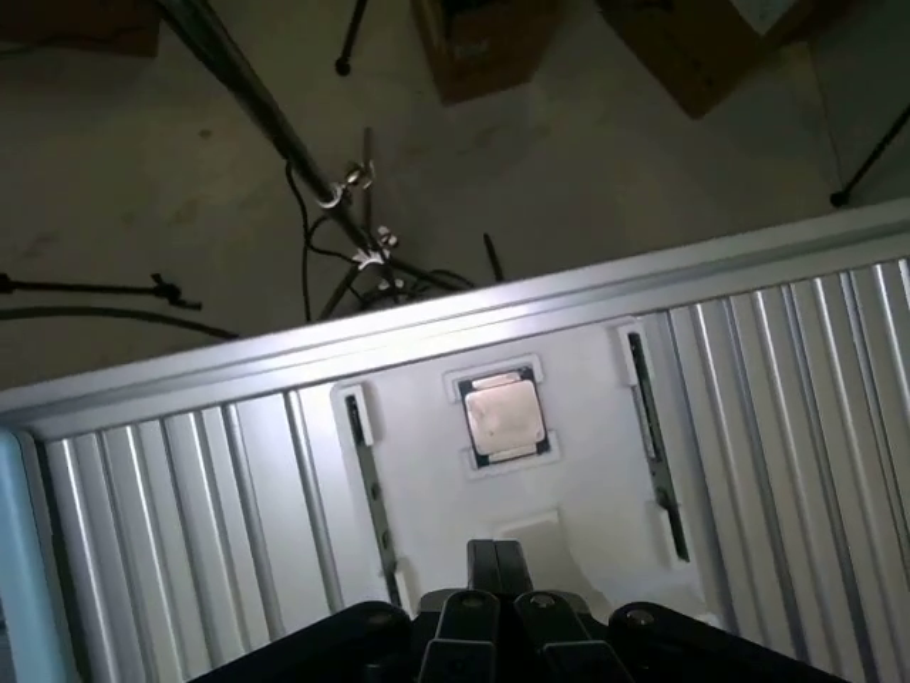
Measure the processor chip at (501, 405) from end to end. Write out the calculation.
Actual size: about 4.9 cm
Endpoints: (495, 376), (514, 459)
Size in the image = sqrt((514 - 495)^2 + (459 - 376)^2) = 85 px
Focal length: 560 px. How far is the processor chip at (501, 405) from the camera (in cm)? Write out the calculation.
Depth = focal length * actual size / size in the image = 560 * 4.9 / 85 = 32.3 cm
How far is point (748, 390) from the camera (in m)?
0.35
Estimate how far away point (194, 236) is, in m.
1.18
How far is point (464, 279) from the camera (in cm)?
116.2
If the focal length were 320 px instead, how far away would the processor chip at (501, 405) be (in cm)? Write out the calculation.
Depth = focal length * actual size / size in the image = 320 * 4.9 / 85 = 18.4 cm
